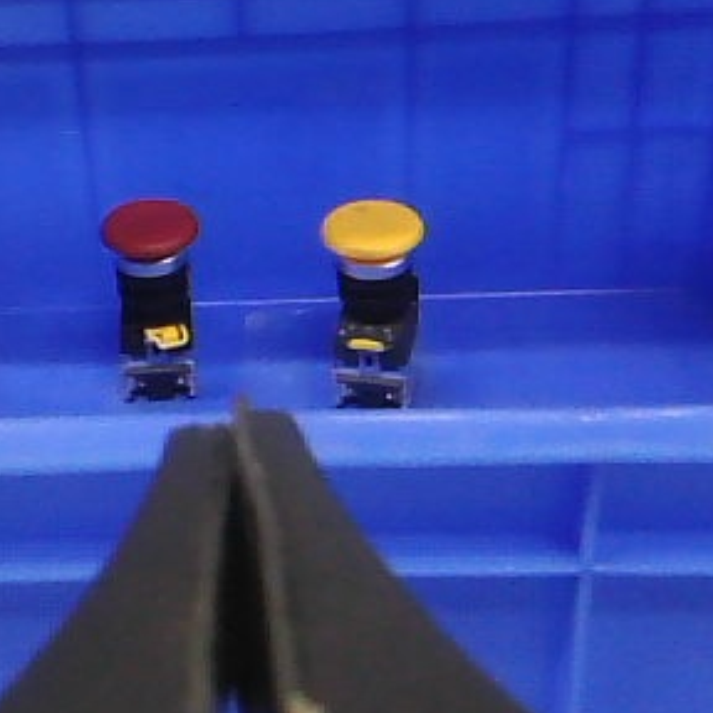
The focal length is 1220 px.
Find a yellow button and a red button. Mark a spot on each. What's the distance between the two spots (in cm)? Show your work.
Yellow button: pixel (372, 229), depth ≈ 45.8 cm
Red button: pixel (149, 233), depth ≈ 47.2 cm
Difference in the image plane ≈ 8.5 cm
Depth difference = 47.2 − 45.8 = 1.4 cm
Straight-line distance = √(difference in the image plane² + depth difference²) = √(8.5² + 1.4²) = 8.6 cm
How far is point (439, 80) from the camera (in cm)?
50.9
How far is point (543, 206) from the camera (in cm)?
53.1
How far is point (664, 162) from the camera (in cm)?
52.0
